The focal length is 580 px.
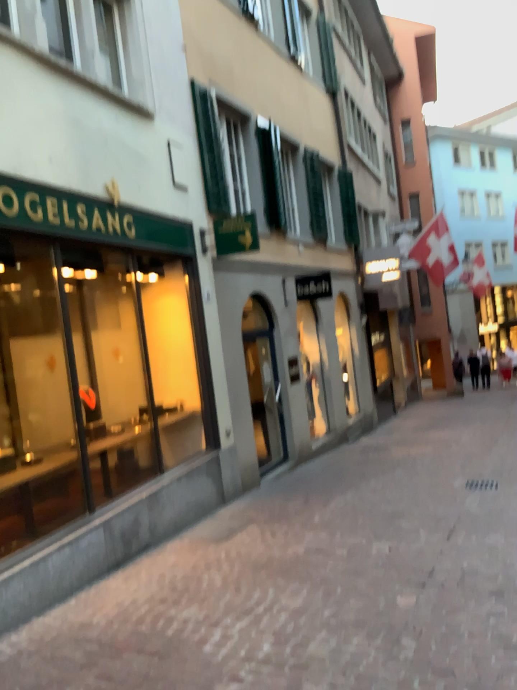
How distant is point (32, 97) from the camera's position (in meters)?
4.26

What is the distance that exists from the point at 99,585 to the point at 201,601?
0.97m

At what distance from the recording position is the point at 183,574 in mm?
4371

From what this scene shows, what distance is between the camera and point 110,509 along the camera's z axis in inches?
187

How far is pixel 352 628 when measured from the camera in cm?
323

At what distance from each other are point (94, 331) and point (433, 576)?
3.26 metres

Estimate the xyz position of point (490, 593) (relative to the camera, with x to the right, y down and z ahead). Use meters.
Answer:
(1.44, 1.58, 3.56)

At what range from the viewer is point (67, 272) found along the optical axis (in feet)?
15.4

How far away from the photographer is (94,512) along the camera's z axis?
4.74 meters

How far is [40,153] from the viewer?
4281 mm

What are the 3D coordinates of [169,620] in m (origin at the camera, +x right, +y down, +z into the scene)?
(-0.55, 1.76, 3.59)

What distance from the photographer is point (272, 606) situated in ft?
11.9

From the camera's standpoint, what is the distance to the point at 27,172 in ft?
13.8

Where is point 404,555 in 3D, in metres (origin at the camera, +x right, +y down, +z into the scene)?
(1.10, 1.64, 4.33)
